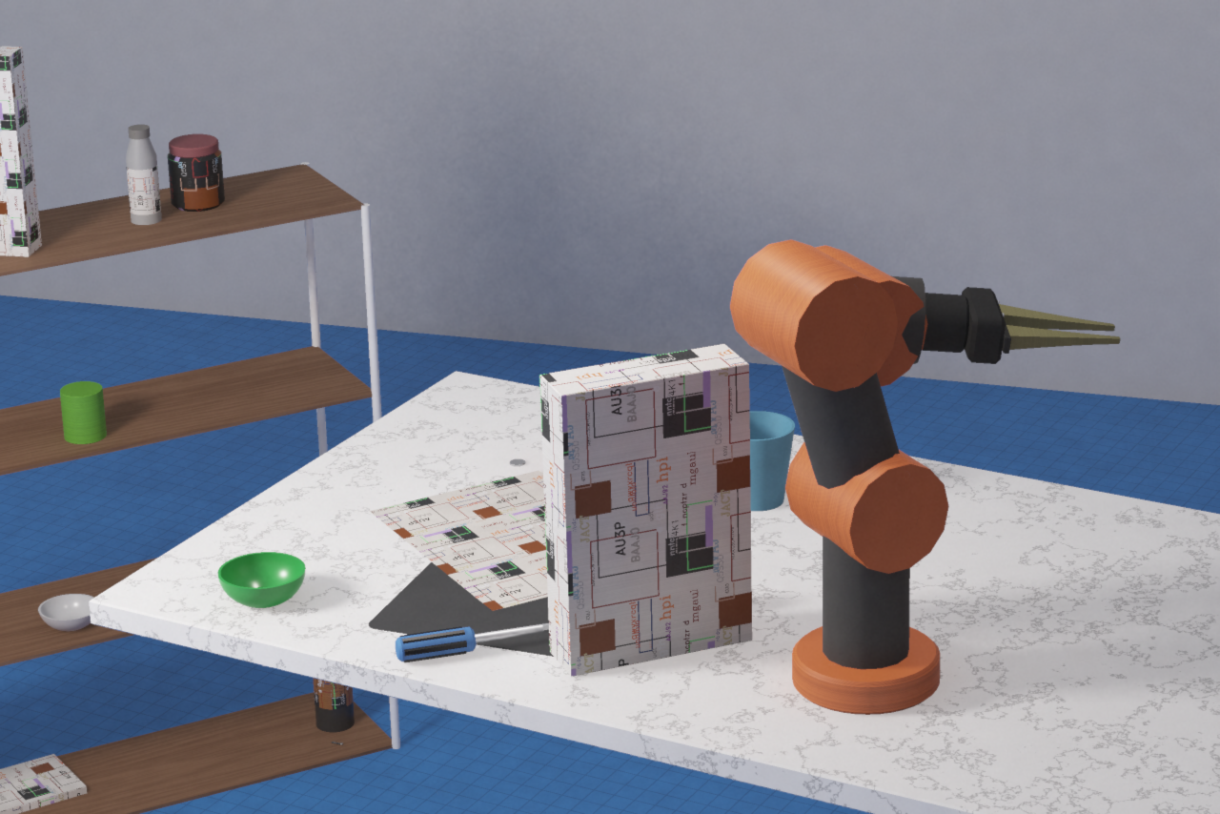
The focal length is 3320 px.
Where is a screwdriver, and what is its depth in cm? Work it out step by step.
Position in the image: (453, 641)
Edge pixels: (395, 650), (548, 627)
Apparent size = sqrt((548 - 395)**2 + (650 - 627)**2) = 155 px
Real size ~ 15.7 cm
Depth = focal length * real size / apparent size = 3320 * 15.7 / 155 = 336.3 cm
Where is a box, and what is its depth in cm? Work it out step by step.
Position in the image: (647, 508)
Edge pixels: (643, 357), (654, 658)
Apparent size = sqrt((654 - 643)**2 + (658 - 357)**2) = 301 px
Real size ~ 30.4 cm
Depth = focal length * real size / apparent size = 3320 * 30.4 / 301 = 335.3 cm
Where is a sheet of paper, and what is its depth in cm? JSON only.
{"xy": [482, 537], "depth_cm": 356.3}
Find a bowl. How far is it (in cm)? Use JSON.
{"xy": [262, 579], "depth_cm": 346.1}
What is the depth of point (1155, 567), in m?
3.450
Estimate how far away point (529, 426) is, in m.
3.852
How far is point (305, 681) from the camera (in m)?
5.336
